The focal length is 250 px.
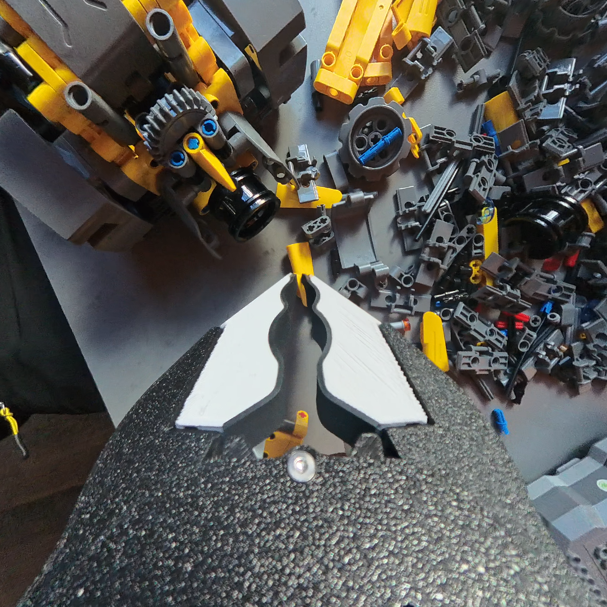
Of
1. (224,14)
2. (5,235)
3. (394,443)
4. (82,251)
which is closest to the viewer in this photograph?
(394,443)

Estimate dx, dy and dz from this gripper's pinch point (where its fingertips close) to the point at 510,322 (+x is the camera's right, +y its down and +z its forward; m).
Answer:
(0.131, 0.026, 0.008)

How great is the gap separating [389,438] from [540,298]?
16.4 cm

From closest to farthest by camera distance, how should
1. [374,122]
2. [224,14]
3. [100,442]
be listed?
[224,14] < [374,122] < [100,442]

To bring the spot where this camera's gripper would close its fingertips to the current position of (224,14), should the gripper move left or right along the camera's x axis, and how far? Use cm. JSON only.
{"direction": "left", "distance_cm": 3.0}

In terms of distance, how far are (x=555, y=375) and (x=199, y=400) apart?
8.49 inches

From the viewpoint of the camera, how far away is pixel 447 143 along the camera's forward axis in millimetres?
145

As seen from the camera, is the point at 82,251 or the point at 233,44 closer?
the point at 233,44

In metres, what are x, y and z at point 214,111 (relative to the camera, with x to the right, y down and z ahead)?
(-0.033, -0.071, 0.095)

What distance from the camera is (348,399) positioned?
69mm

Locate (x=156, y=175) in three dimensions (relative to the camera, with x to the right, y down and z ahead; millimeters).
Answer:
(-64, -55, 110)

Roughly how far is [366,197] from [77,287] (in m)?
0.185

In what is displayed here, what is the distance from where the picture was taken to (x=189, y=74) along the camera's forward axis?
9.3 centimetres

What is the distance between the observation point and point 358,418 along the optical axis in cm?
6.6

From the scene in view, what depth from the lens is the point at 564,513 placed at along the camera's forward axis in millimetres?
144

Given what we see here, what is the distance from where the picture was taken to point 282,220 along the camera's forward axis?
158mm

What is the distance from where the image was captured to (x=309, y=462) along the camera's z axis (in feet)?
0.174

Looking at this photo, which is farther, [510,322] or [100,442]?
[100,442]

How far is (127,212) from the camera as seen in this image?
111 millimetres

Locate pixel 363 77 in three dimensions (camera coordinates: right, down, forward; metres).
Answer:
(0.032, -0.122, 0.138)

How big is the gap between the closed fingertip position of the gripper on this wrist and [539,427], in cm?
19.0

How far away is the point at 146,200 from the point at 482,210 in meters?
0.186

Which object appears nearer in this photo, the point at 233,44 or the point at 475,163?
the point at 233,44

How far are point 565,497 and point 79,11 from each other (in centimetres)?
30.2

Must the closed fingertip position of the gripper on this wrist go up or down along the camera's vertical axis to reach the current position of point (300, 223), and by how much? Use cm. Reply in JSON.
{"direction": "up", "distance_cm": 3.6}

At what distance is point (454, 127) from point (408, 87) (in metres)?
0.036

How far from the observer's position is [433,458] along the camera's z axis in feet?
0.187
